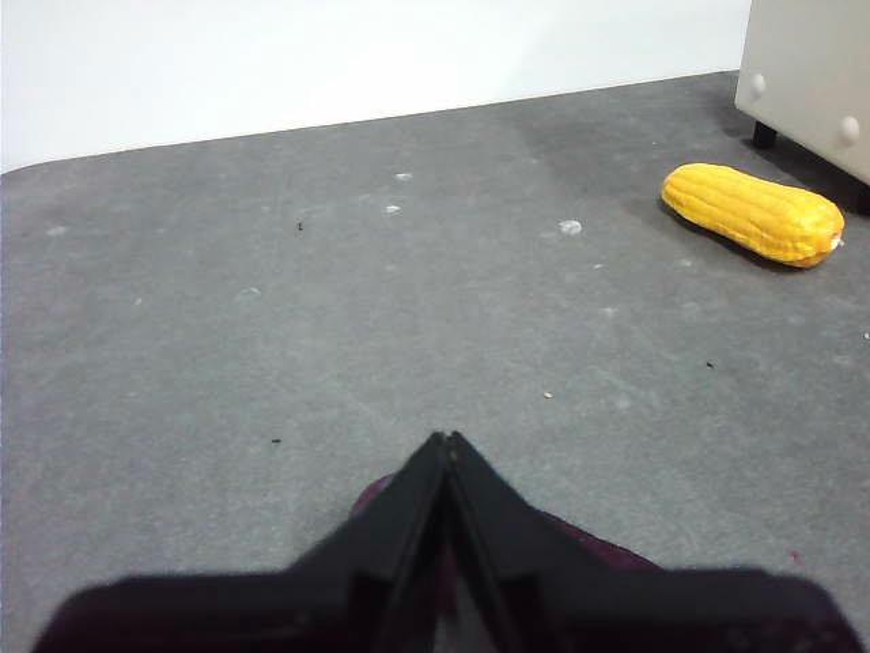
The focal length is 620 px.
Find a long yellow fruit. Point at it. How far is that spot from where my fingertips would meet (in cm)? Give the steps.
Where the fingertips would meet: at (450, 475), depth: about 12.3 cm
Long yellow fruit: at (786, 223), depth: about 36.1 cm
Ahead = object depth - fingertip depth = 36.1 - 12.3 = 23.8 cm
Right of the fingertips: about 19.7 cm
Down from the fingertips: about -9.0 cm
Distance = sqrt(ahead^2 + right^2 + down^2) = sqrt(23.8^2 + 19.7^2 + (-9.0)^2) = 32.2 cm
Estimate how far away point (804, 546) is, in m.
0.229
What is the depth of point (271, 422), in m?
0.308
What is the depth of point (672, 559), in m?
0.228
